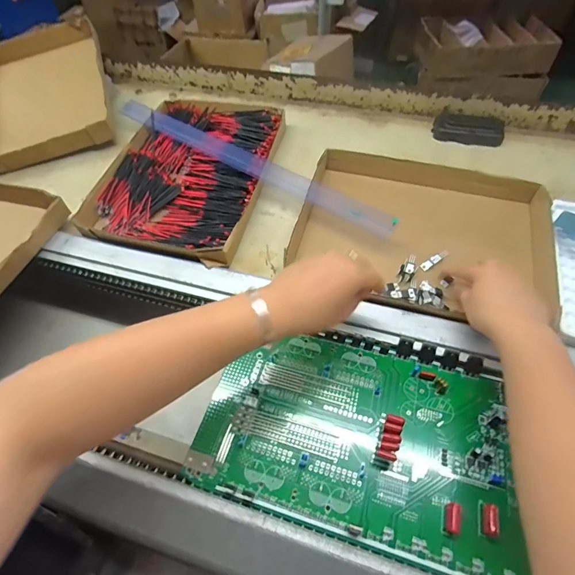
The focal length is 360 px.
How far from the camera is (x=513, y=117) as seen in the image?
58.5 centimetres

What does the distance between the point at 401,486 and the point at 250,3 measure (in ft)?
7.138

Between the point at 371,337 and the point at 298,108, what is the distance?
48.3 centimetres

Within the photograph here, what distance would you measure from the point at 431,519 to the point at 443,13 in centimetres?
280.6

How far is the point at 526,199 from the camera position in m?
0.485

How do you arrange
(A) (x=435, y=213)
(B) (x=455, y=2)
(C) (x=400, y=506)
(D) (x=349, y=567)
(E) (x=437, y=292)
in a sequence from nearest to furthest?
1. (D) (x=349, y=567)
2. (C) (x=400, y=506)
3. (E) (x=437, y=292)
4. (A) (x=435, y=213)
5. (B) (x=455, y=2)

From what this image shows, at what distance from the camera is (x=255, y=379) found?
384 millimetres

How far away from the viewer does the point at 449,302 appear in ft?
1.410

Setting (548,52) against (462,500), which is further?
(548,52)

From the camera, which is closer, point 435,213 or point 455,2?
point 435,213

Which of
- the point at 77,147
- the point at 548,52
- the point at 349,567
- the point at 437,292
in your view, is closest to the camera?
the point at 349,567

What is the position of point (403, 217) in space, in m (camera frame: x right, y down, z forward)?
(0.160, -0.097, 0.497)

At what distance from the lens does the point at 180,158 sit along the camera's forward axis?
1.916 ft

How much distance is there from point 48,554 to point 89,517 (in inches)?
3.22

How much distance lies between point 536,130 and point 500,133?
0.249ft

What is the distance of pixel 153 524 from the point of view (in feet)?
1.000

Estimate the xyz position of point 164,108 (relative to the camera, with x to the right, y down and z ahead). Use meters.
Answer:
(-0.220, -0.319, 0.645)

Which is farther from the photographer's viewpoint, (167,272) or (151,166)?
(151,166)

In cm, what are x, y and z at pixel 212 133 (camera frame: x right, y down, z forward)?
(-12.8, -26.3, 61.5)

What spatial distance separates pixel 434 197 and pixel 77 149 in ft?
1.973

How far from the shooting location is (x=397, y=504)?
12.29 inches

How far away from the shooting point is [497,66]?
1.918 metres

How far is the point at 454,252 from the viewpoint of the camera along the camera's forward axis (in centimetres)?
46.9
